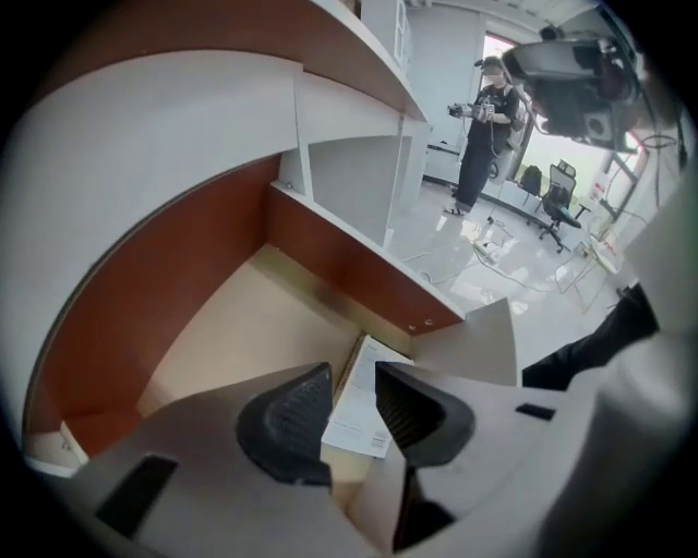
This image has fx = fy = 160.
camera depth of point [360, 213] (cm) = 71
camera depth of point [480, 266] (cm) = 95
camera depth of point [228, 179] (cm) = 10
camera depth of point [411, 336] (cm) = 25
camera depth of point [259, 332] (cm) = 17
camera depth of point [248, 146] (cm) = 8
